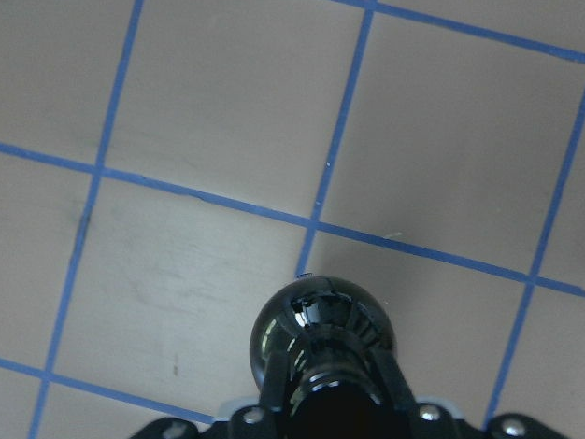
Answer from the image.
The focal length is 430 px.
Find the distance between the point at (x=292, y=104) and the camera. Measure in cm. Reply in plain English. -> The point at (x=292, y=104) is at a depth of 45.7 cm.
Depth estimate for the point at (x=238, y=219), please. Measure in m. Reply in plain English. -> The point at (x=238, y=219) sits 0.465 m from the camera.
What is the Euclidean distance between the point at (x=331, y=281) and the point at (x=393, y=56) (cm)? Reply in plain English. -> The distance from the point at (x=331, y=281) to the point at (x=393, y=56) is 32.3 cm.
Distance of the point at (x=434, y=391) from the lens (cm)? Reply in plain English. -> The z-distance from the camera to the point at (x=434, y=391) is 46.3 cm.
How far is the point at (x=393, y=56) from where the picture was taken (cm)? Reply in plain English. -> Seen from the camera, the point at (x=393, y=56) lies at a depth of 45.1 cm.
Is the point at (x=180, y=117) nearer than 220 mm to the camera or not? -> Nope.
